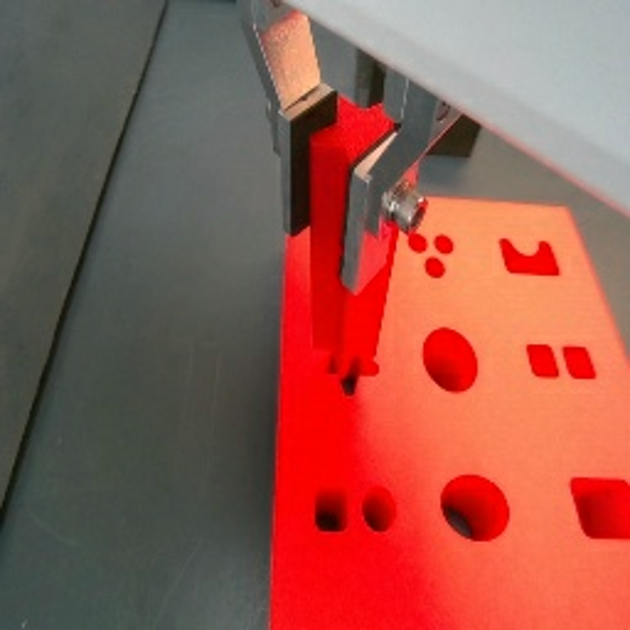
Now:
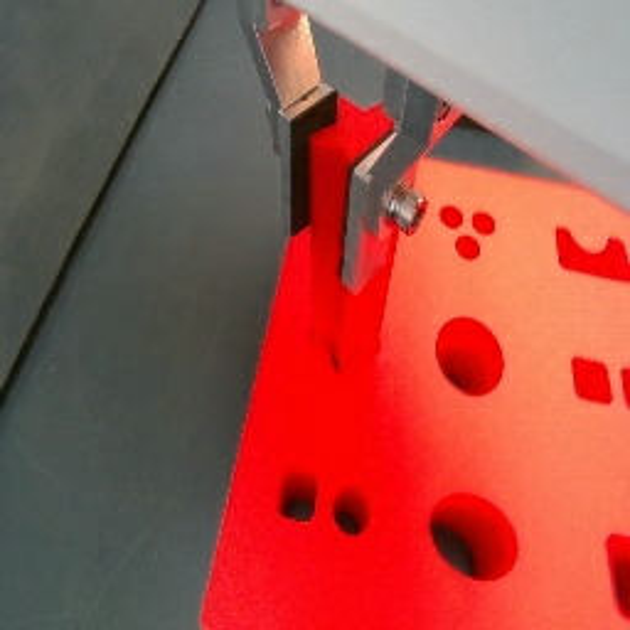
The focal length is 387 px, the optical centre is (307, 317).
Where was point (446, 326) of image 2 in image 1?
[428, 338]
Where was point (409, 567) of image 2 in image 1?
[431, 544]
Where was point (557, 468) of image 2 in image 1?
[528, 437]
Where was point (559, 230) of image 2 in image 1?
[502, 241]
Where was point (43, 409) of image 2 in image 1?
[57, 486]
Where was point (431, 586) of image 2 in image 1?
[450, 555]
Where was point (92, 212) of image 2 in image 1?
[73, 280]
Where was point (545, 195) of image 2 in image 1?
[488, 213]
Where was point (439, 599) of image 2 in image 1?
[457, 564]
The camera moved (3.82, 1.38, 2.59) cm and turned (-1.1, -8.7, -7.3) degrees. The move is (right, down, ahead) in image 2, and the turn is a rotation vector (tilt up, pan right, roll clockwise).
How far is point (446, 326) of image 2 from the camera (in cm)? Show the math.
Same point in image 1: (428, 338)
Lens distortion: small
Corrected for the turn = (428, 338) rotated by (1.1, 8.7, 7.3) degrees = (492, 352)
Parallax in x = 492 - 446 = 46 px
Pixels from centre = 492 - 307 = 185 px
Depth = (focal length × move right - pixels from centre × move ahead) / parallax = (387 × 3.82 - 185 × 2.59) / 46 = (1478.34 - 479.15) / 46 = 999.19 / 46 = 21.7 cm
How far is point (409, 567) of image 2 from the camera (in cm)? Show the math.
Same point in image 1: (431, 544)
Lens distortion: small, but non-square pixels can throw off triangulation
Estimated depth ≈ 16.1 cm
